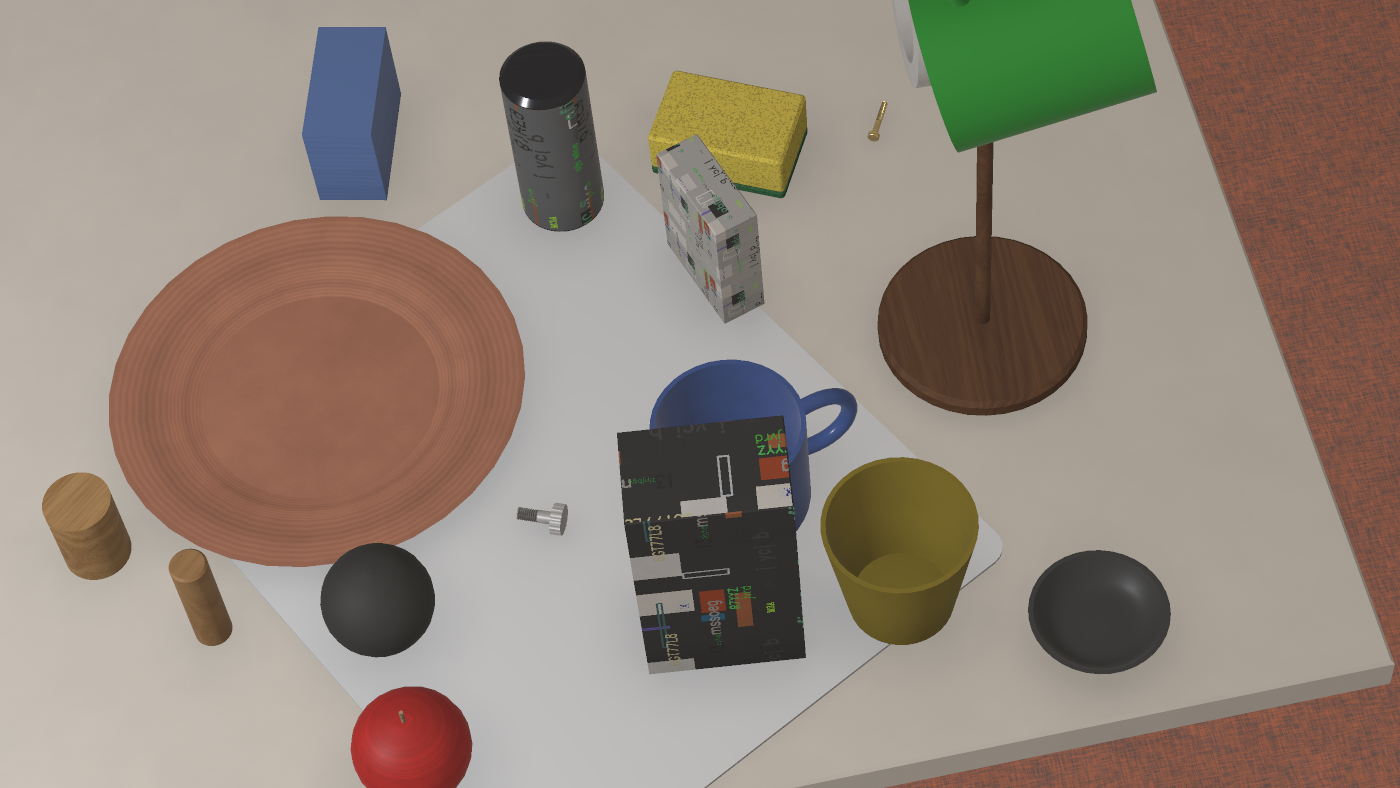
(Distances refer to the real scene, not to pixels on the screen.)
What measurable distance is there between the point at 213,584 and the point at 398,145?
37.5 cm

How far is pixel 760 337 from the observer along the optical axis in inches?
77.24

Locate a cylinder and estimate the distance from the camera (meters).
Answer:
(87,526), 1.853 meters

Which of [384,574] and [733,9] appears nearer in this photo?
[384,574]

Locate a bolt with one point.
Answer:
(874, 132)

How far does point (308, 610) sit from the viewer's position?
1.876 m

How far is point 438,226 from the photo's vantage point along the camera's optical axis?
2.026m

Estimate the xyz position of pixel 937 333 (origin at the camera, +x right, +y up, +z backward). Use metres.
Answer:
(0.146, 0.037, -1.941)

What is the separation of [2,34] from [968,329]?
70.2cm

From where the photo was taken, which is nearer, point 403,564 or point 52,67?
point 403,564

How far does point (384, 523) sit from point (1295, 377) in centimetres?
122.7

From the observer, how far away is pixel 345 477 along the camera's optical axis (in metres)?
1.921

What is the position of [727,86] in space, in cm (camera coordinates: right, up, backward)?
(1.8, 19.8, -202.7)

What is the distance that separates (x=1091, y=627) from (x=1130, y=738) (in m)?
0.875

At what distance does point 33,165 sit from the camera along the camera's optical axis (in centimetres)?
207.8

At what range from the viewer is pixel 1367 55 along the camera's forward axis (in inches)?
120.77

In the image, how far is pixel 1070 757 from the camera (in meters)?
2.676

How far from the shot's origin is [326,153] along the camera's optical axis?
2004mm
